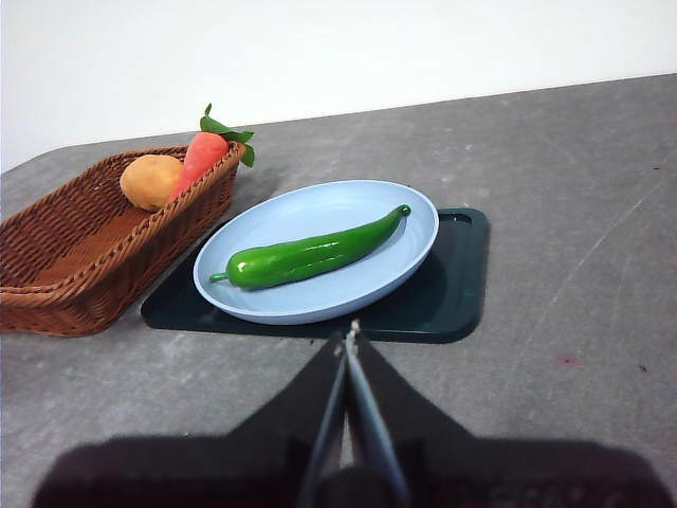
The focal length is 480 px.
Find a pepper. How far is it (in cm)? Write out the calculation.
Location: (288, 261)
Opposite edges: (211, 282), (394, 229)
Size in the image = √((394 - 211)² + (282 - 229)²) = 191 px
Actual size ≈ 15.1 cm
Depth = focal length · actual size / size in the image = 480 · 15.1 / 191 = 37.9 cm
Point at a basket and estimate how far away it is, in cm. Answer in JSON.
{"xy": [80, 253], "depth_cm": 48.9}
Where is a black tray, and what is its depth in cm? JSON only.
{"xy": [436, 307], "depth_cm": 32.0}
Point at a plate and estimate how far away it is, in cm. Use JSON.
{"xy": [321, 209], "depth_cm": 46.0}
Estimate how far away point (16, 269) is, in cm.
44.8
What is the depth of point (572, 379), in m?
0.257
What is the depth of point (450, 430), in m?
0.081
